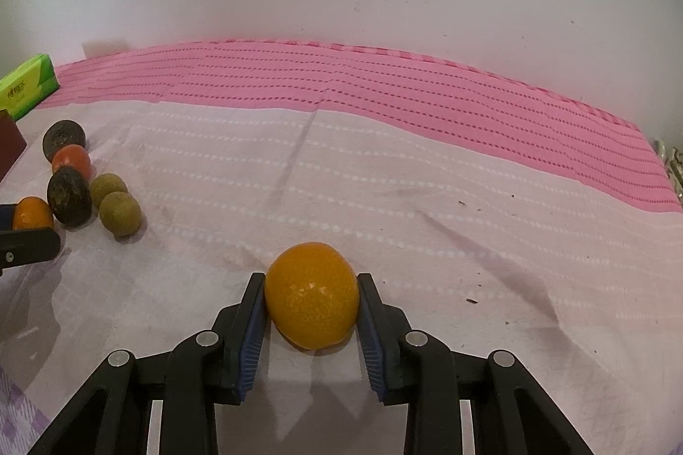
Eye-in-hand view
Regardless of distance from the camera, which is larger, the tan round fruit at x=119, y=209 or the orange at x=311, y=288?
the orange
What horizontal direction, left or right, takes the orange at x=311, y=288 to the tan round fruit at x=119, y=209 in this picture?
left
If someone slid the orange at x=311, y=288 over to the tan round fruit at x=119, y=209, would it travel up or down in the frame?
up
